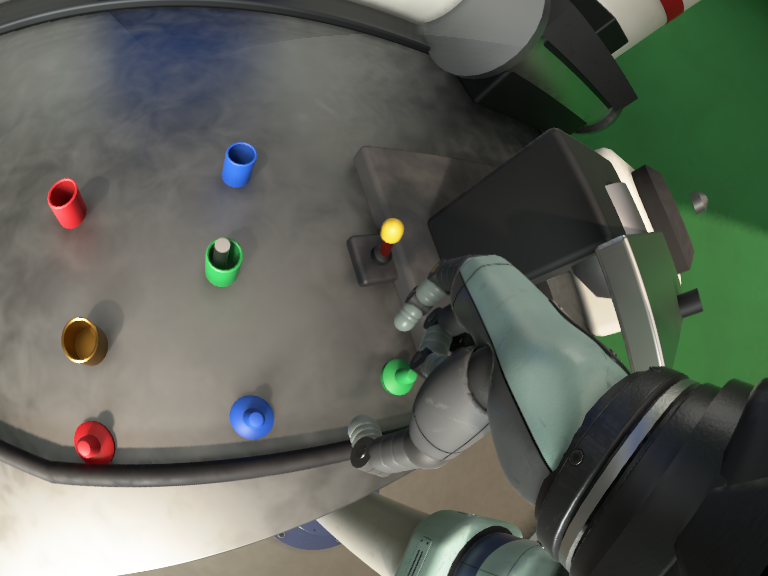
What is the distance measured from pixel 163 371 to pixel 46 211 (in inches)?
10.06

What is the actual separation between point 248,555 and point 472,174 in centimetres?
131.5

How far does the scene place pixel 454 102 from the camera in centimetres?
75.4

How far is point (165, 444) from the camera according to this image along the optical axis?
24.8cm

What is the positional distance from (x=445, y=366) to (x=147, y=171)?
42.1 centimetres

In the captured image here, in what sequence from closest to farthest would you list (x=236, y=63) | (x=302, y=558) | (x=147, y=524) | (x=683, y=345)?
(x=147, y=524)
(x=236, y=63)
(x=302, y=558)
(x=683, y=345)

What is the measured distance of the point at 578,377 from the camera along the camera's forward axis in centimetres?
6.6

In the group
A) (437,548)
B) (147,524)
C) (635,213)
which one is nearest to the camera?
(147,524)

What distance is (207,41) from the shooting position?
1.368ft

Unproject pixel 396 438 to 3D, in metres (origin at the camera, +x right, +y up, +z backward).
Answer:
(0.005, -0.064, -0.127)

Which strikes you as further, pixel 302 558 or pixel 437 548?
pixel 302 558

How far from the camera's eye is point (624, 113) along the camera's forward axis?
1.55 m

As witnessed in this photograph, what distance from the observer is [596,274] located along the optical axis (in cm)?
33.0

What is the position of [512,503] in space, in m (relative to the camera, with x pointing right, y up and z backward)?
(0.701, -1.176, -1.399)

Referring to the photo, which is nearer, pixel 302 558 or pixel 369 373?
pixel 369 373

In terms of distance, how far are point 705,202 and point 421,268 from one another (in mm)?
824

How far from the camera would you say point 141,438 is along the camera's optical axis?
23.6 centimetres

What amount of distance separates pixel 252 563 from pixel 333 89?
1.39 meters

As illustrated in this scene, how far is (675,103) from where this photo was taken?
122.7 centimetres

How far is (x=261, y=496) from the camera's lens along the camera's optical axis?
10.97 inches

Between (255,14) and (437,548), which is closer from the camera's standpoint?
(437,548)

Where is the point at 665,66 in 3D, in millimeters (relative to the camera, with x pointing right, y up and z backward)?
(1852, 1458, -1181)

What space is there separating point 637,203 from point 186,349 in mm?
888
